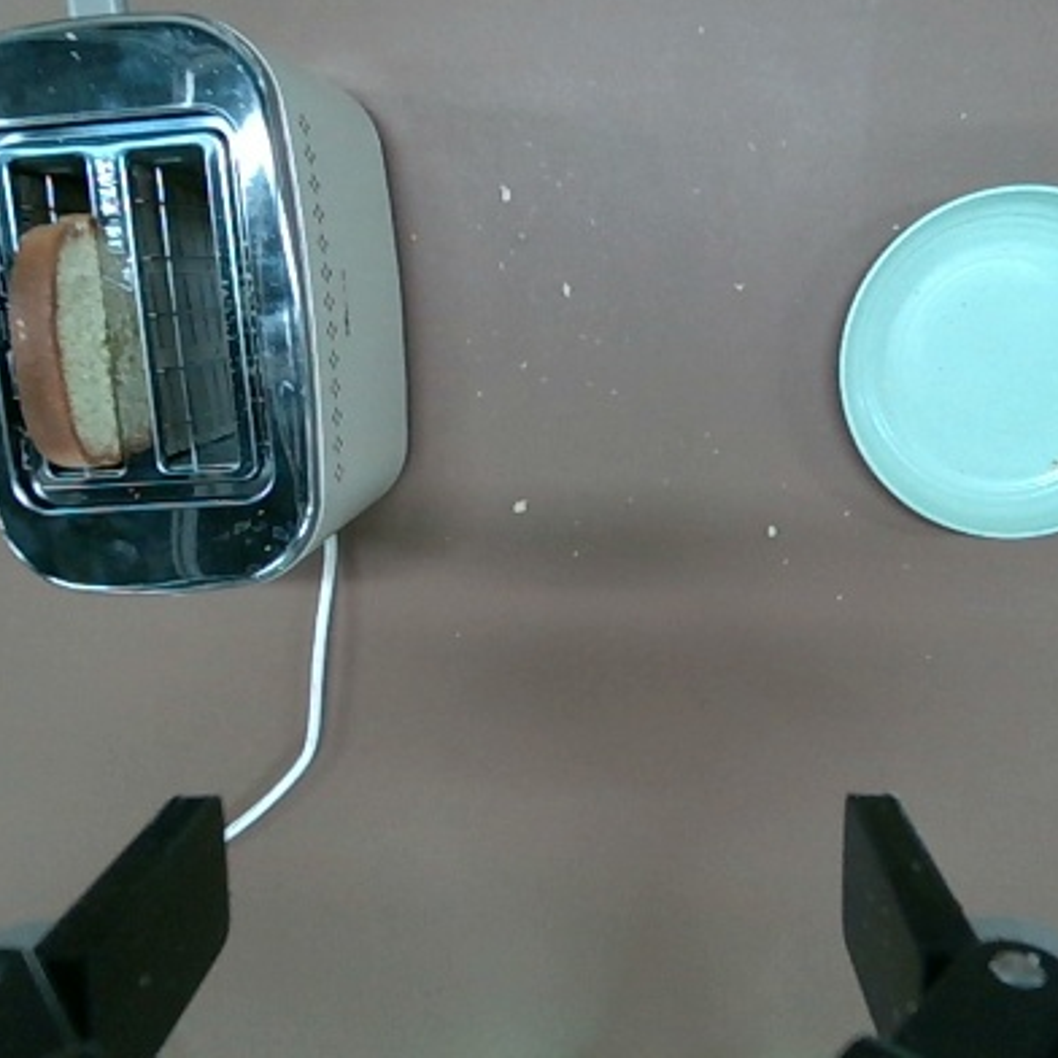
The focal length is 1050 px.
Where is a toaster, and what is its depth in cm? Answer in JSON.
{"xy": [228, 174], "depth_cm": 43.3}
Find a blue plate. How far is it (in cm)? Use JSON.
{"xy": [1018, 336], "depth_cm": 59.4}
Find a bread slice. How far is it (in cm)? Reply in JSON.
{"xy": [71, 303], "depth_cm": 41.6}
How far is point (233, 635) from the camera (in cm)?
65.4
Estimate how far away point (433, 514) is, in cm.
63.5
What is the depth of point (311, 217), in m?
0.458
